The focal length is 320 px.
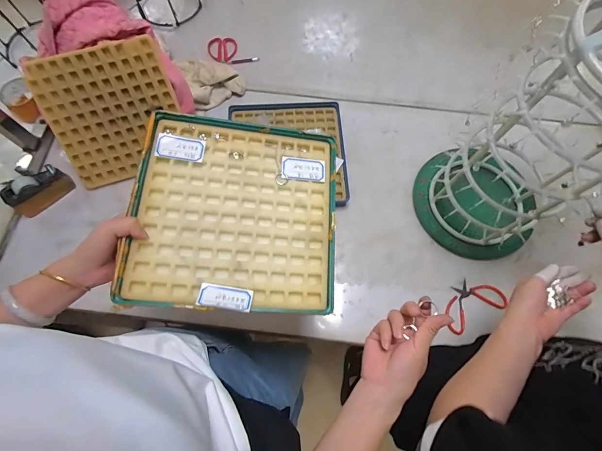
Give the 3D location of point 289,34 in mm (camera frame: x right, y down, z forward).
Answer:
(-33, -536, 884)

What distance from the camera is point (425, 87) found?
0.825 m

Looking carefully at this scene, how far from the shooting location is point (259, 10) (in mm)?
910

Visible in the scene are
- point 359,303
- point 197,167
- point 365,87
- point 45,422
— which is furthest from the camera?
point 365,87

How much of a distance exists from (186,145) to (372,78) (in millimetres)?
594

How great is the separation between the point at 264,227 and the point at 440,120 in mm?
585

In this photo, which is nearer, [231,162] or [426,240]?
[231,162]

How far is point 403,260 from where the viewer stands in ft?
2.230

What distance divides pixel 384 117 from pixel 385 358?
0.616m

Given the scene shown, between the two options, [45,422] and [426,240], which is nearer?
[45,422]

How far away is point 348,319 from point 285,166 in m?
0.339

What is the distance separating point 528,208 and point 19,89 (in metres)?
1.165

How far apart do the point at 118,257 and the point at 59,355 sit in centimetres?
14.4

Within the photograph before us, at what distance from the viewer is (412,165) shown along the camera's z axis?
29.45 inches

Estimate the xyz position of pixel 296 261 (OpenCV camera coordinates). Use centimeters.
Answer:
(-0.6, 5.0, 43.8)

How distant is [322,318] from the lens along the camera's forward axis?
2.062ft

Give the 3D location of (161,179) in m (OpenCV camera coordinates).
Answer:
(-0.195, -0.064, 0.441)

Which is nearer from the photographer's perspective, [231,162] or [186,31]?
[231,162]

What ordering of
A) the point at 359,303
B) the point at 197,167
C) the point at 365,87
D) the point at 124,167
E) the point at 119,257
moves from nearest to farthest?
the point at 119,257
the point at 197,167
the point at 359,303
the point at 124,167
the point at 365,87

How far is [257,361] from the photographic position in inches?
25.04

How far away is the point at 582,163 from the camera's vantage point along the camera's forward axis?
0.390m

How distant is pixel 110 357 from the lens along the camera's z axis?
0.295 metres

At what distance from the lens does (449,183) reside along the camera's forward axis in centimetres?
62.0
